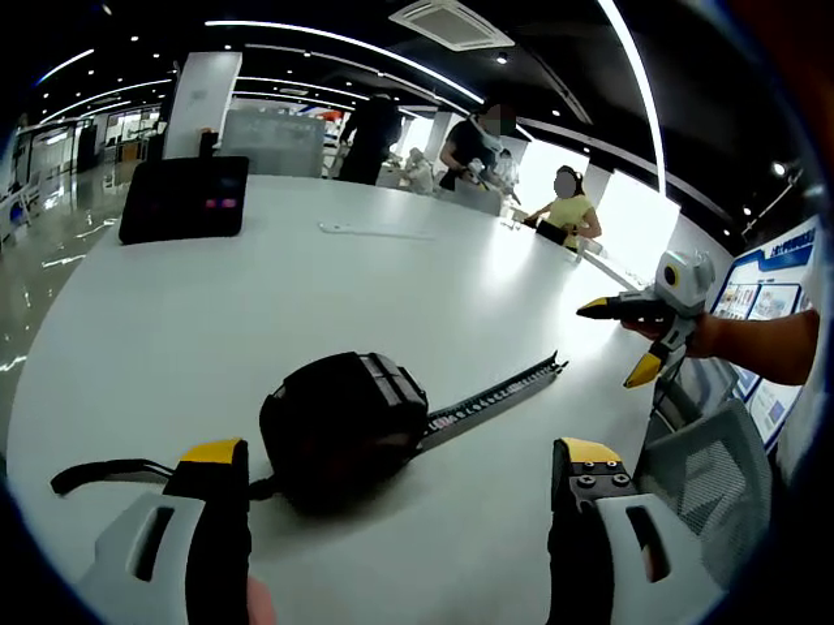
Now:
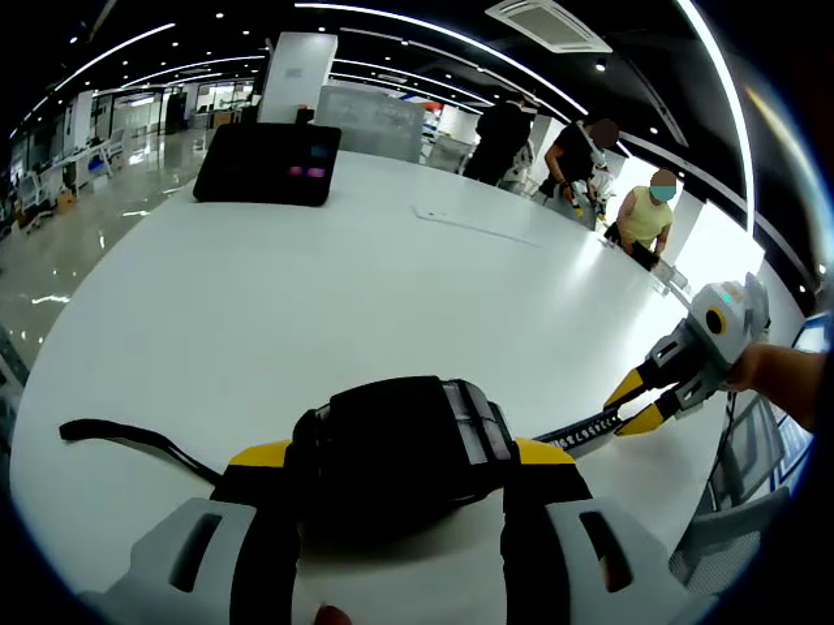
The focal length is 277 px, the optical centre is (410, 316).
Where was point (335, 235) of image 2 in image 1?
[255, 261]
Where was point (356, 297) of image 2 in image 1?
[285, 317]
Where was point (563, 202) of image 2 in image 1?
[469, 195]
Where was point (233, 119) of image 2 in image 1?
[140, 149]
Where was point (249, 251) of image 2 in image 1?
[181, 289]
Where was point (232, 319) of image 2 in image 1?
[181, 356]
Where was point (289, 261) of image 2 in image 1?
[219, 293]
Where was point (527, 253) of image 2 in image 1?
[434, 249]
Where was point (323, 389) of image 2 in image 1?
hidden
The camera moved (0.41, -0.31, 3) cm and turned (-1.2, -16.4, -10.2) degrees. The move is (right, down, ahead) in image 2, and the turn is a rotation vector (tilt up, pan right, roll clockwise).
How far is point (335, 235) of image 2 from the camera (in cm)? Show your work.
Match in image 1: (255, 261)
Lens distortion: too large to triangulate
Depth by eye ~ 34.1 cm
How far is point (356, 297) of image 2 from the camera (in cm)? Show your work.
Match in image 1: (285, 317)
Lens distortion: too large to triangulate
Depth by eye ~ 25.7 cm
